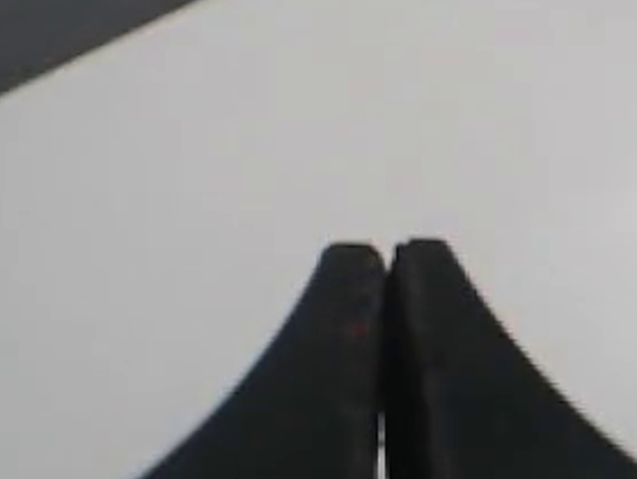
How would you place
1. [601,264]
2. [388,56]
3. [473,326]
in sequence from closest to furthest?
[473,326], [601,264], [388,56]

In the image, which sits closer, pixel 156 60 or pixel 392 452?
pixel 392 452

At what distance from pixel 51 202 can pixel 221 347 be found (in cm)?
12.9

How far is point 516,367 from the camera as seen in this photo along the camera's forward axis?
0.300 ft

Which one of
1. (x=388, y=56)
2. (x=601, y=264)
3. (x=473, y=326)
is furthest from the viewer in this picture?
(x=388, y=56)

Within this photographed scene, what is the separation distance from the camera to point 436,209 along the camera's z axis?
0.538m

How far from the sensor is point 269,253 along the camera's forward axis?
0.539 metres

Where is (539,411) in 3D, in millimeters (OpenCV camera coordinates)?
(16, 12, 84)

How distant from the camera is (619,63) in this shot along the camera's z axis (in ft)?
1.878

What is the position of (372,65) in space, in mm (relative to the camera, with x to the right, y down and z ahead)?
(29, -93, 599)

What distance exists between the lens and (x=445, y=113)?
0.571m

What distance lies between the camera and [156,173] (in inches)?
22.77

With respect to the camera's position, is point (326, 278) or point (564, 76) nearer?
point (326, 278)

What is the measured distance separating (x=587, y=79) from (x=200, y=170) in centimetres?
20.4

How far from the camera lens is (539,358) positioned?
48.6 centimetres

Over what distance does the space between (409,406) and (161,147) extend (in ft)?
1.651

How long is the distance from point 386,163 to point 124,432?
173 millimetres

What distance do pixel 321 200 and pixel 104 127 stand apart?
132 mm

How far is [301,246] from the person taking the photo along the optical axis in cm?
53.9

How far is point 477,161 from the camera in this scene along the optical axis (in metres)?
0.551

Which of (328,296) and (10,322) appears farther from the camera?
(10,322)

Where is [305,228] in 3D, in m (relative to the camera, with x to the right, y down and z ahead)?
(-0.006, -0.006, 0.544)

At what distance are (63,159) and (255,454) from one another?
53.5 cm
